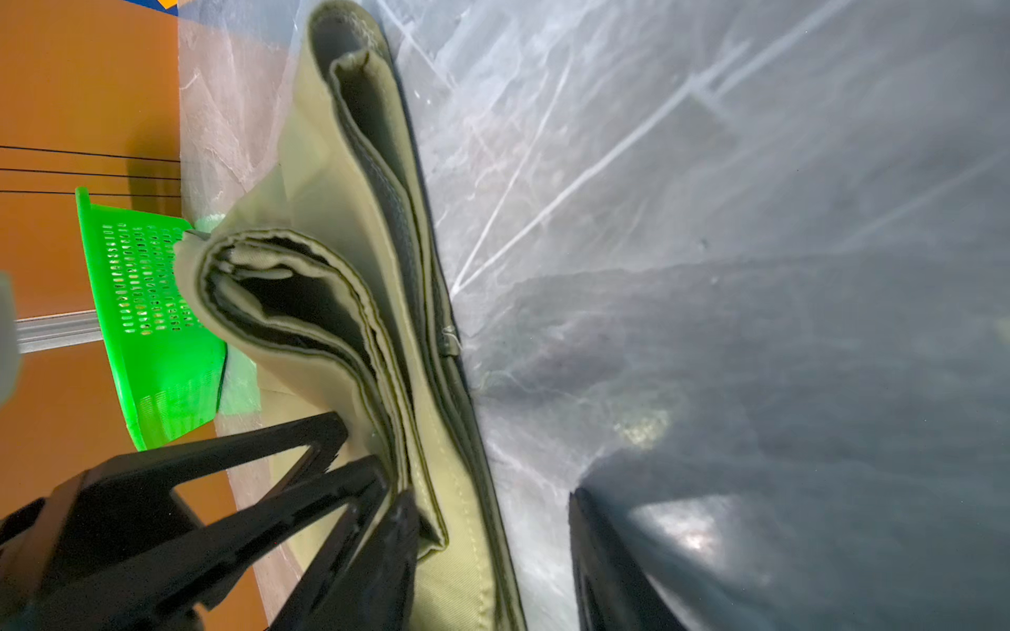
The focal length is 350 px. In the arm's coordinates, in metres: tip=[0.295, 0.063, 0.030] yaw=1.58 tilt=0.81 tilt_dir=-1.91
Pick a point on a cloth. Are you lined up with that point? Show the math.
Cloth: at (355, 362)
Where the gripper would land if lowered vertically: (532, 473)
Gap right in the picture ≈ -0.080 m
Gap up in the picture ≈ 0.016 m
Picture right, in the arm's axes = (cos(yaw), sin(yaw)) = (cos(1.58), sin(1.58)) = (-0.009, 1.000)
Picture up, in the arm's axes = (-sin(yaw), cos(yaw)) = (-1.000, -0.009)
Move = gap right × picture right + gap up × picture up = -0.080 × (-0.009, 1.000) + 0.016 × (-1.000, -0.009) = (-0.015, -0.080) m
New position = tip + move = (0.295, 0.063) + (-0.015, -0.080) = (0.280, -0.017) m
Distance to move = √((-0.015)² + (-0.080)²) = 0.081 m
Lined up (within 0.02 m)? 0.081 ≥ 0.02, so no
